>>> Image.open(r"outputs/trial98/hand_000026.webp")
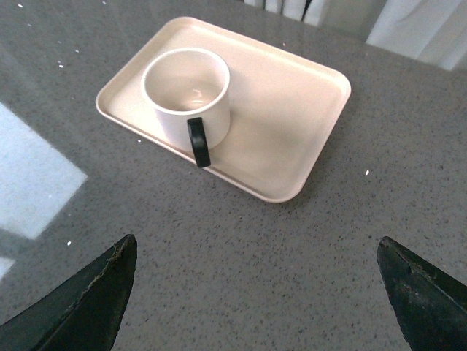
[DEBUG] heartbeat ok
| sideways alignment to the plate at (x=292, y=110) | 2.8 in right. |
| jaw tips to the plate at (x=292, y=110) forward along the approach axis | 12.3 in. |
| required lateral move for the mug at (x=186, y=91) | Left. |
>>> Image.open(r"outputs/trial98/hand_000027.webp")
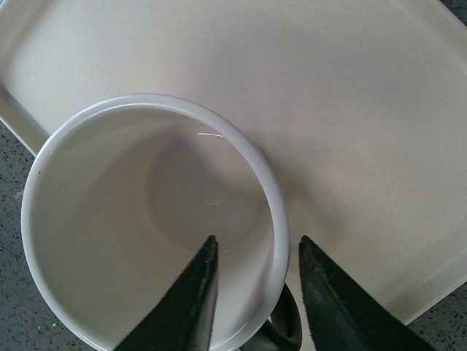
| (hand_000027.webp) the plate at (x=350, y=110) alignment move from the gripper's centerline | 2.3 in right; 0.8 in up. |
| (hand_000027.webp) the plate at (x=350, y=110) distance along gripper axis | 3.4 in. |
